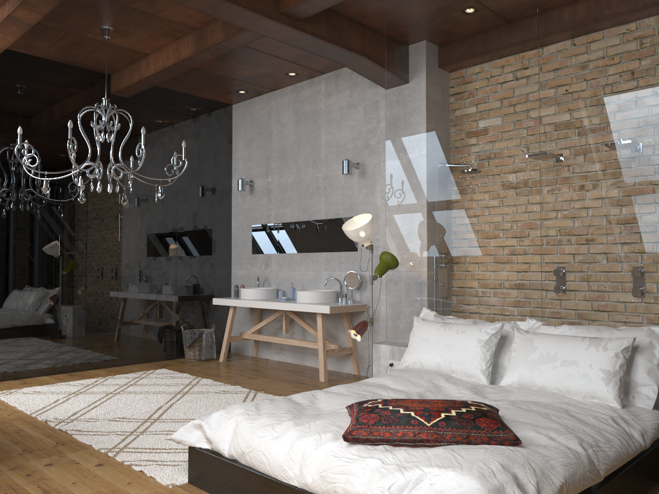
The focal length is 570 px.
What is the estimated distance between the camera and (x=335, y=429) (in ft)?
8.53

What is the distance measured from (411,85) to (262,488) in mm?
3539

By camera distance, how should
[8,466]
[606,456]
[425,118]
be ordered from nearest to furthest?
[606,456] < [8,466] < [425,118]

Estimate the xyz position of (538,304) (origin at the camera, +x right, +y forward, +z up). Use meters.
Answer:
(1.49, 4.06, -0.41)

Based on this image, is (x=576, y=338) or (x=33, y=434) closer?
(x=576, y=338)

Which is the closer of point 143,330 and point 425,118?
point 425,118

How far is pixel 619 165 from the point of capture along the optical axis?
3707 millimetres

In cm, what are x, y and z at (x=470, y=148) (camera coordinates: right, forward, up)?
(110, 448, 77)

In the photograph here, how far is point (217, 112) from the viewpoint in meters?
7.62

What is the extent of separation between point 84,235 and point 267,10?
3398 mm

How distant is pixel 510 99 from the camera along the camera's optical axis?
4.26 metres

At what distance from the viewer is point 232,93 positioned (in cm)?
729

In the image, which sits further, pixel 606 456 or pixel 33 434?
pixel 33 434

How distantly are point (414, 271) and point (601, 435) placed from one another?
2.33 metres

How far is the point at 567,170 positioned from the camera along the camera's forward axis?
3.94 m

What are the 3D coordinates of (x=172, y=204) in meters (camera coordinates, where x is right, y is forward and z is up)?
(-1.96, 7.10, 0.52)

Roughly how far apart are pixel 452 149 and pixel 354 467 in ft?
9.82

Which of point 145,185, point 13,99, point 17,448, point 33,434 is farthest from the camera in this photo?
point 145,185

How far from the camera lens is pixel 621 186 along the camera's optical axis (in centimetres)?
369

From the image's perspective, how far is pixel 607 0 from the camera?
3.78 metres

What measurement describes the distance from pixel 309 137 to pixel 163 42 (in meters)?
1.92

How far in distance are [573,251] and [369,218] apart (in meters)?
1.56

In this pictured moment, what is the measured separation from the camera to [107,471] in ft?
10.5
